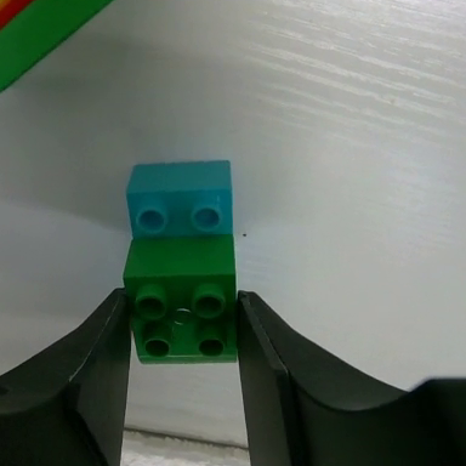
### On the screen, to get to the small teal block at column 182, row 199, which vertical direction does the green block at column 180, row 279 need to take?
Up.

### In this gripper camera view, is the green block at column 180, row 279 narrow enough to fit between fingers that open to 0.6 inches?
No.

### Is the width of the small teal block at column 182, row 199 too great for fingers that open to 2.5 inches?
No.

